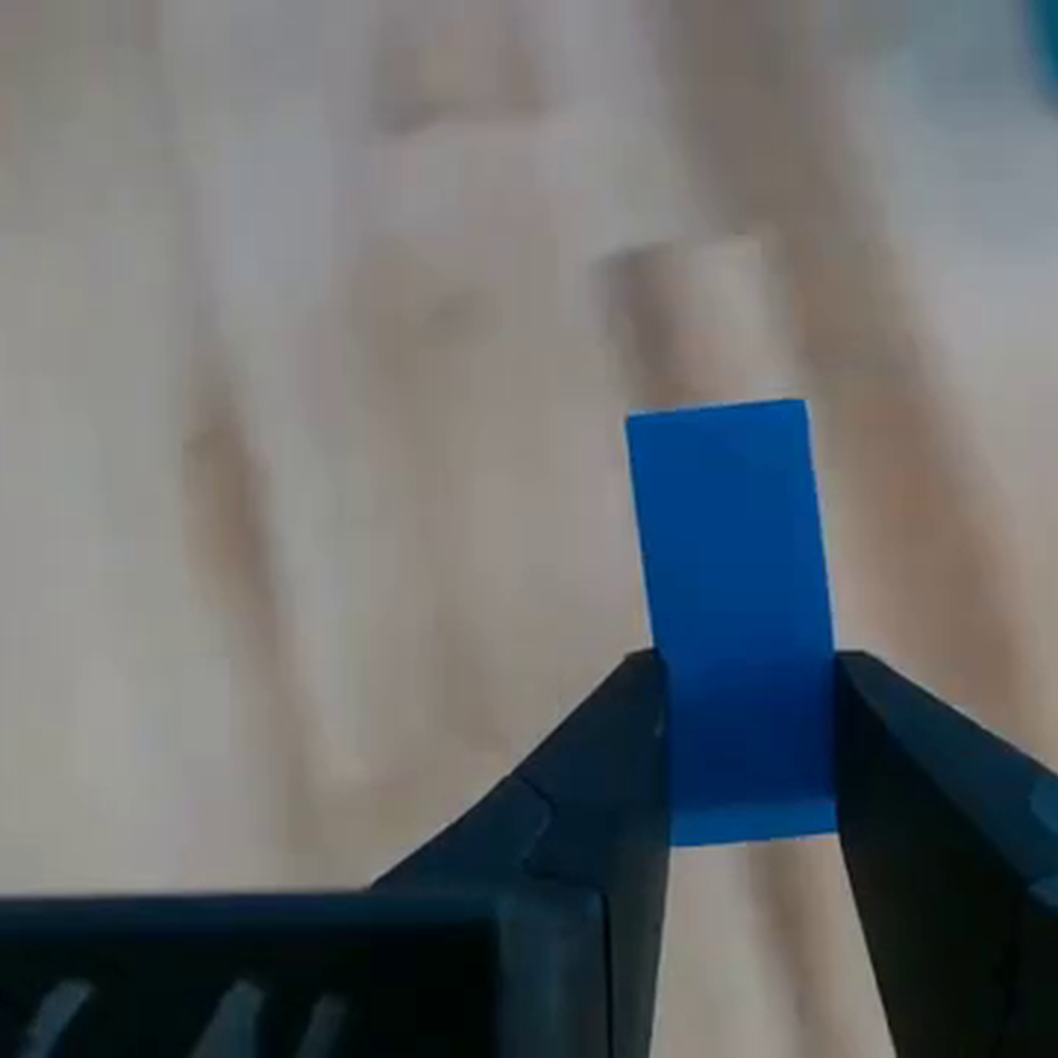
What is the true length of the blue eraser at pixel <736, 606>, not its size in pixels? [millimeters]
about 44 millimeters
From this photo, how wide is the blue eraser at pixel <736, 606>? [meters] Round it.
about 0.02 meters
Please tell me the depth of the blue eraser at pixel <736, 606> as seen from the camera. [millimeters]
about 97 millimeters
